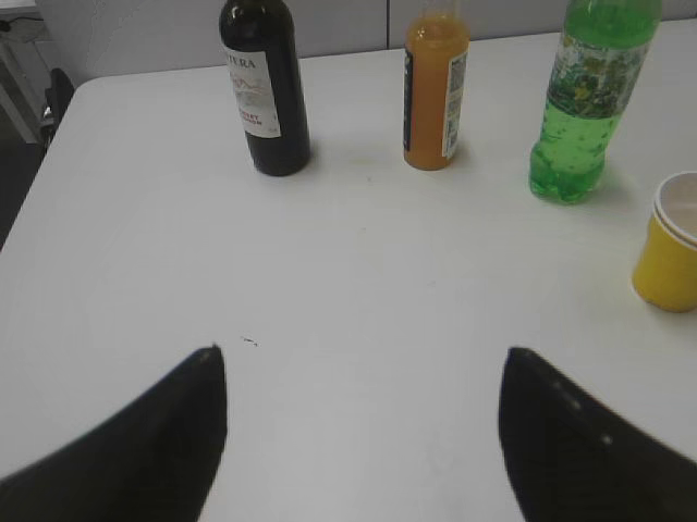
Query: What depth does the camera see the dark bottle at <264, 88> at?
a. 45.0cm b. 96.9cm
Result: a. 45.0cm
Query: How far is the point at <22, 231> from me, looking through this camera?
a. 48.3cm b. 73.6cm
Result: a. 48.3cm
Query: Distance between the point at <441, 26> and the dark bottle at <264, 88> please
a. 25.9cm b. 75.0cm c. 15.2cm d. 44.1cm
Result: c. 15.2cm
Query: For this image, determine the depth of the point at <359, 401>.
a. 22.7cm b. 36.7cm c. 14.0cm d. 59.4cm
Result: b. 36.7cm
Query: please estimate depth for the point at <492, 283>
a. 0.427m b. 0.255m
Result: a. 0.427m
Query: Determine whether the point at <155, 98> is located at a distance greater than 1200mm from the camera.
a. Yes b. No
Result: b. No
